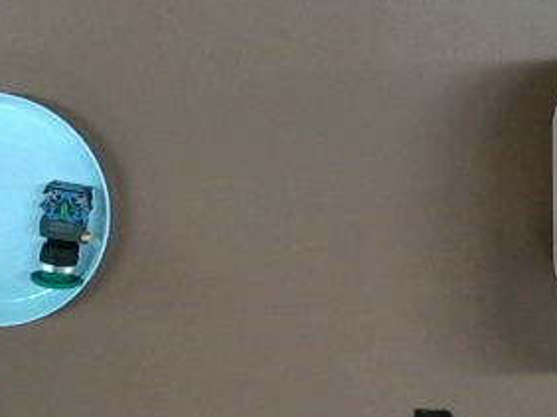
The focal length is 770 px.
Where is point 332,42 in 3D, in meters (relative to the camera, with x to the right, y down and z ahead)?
(0.041, -0.128, 0.583)

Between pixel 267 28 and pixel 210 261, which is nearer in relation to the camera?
pixel 267 28

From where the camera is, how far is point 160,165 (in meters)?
0.598

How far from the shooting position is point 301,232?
0.617 metres

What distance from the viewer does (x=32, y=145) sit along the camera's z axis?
1.925 feet

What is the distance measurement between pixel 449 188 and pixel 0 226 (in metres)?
0.357

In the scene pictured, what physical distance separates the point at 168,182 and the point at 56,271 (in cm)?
10.9

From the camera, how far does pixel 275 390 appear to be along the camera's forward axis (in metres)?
0.647

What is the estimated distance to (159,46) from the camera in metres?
0.577

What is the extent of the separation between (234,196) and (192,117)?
0.232 feet

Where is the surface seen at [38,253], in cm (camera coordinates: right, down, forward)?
(-19.2, 3.6, 60.7)

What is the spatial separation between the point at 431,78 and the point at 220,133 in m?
0.170

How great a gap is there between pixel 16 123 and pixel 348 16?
0.885ft

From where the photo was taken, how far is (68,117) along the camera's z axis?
585 mm

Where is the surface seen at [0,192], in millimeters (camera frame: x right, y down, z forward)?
(-219, -13, 595)

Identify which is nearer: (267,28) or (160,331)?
(267,28)

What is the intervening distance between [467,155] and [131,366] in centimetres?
32.0

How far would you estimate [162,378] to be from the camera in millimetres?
639

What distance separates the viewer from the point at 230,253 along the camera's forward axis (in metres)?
0.618

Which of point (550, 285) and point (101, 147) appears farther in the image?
point (550, 285)

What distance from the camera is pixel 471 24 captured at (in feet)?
1.924
